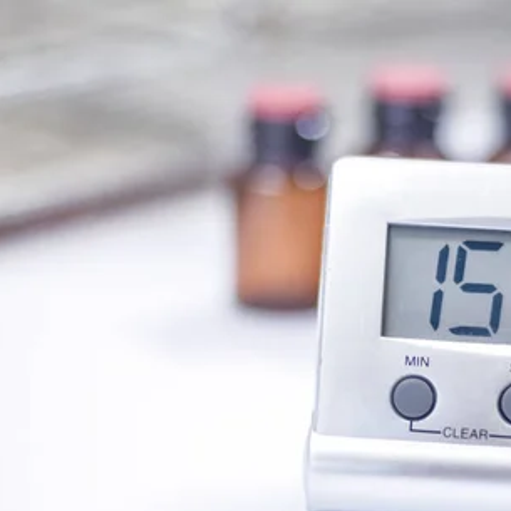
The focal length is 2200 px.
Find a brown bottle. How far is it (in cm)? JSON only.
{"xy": [282, 201], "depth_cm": 47.7}
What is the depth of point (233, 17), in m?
0.594
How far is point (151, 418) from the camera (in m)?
0.427
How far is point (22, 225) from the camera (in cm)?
54.1
